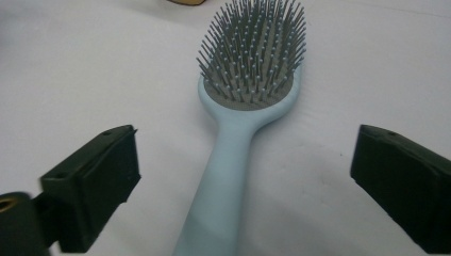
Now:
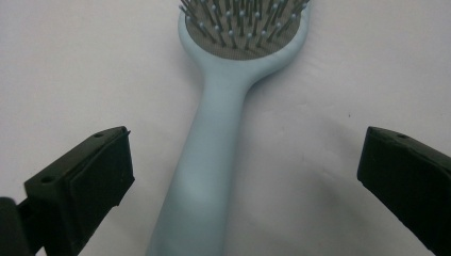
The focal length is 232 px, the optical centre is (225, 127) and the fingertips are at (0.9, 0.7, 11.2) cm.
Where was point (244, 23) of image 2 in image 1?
[249, 83]
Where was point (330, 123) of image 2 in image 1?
[325, 161]
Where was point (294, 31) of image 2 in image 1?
[288, 88]
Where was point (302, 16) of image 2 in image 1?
[294, 77]
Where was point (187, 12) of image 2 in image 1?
[206, 76]
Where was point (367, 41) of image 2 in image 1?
[351, 95]
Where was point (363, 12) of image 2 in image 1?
[345, 74]
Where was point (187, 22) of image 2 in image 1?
[205, 84]
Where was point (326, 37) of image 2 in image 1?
[316, 93]
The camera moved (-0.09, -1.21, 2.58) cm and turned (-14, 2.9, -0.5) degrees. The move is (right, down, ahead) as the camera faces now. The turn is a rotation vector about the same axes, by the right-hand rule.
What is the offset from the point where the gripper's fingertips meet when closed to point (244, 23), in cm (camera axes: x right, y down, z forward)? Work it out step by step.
In image 1: (249, 83)
Lens distortion: small
Without the rotation = (249, 83) rotated by (14, -2.9, 0.5) degrees = (239, 21)
Shift in x = 239 - 244 = -5 px, too small to triangulate
Depth by eye ≈ 11.3 cm
Right of the camera = (x - centre x) · depth / focal length = (244 - 225) · 11.3 / 232 = 0.9 cm
Down from the camera = (y - centre y) · depth / focal length = (23 - 127) · 11.3 / 232 = -5.1 cm
Offset = (right, down, depth) - fingertips = (0.9, -5.1, 11.3) - (0.9, 0.7, 11.2) = (0.0, -5.8, 0.1) cm
Would the fingertips close on that exact spot? no
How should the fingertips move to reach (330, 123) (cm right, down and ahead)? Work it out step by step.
In image 1: (325, 161)
Lens distortion: small
Without the rotation = (325, 161) rotated by (14, -2.9, 0.5) degrees = (311, 105)
Shift in x = 311 - 330 = -19 px
Pixels from centre = 311 - 225 = 86 px
Depth = (focal length · move right - pixels from centre · move ahead) / shift = (232 · (-0.09) - 86 · 2.58) / (-19) = (-20.88 - 221.88) / (-19) = -242.76 / (-19) = 12.8 cm
Right of the camera = (x - centre x) · depth / focal length = (330 - 225) · 12.8 / 232 = 5.8 cm
Down from the camera = (y - centre y) · depth / focal length = (123 - 127) · 12.8 / 232 = -0.2 cm
Offset = (right, down, depth) - fingertips = (5.8, -0.2, 12.8) - (0.9, 0.7, 11.2) = (4.9, -0.9, 1.6) cm
Would the fingertips close on that exact spot? no
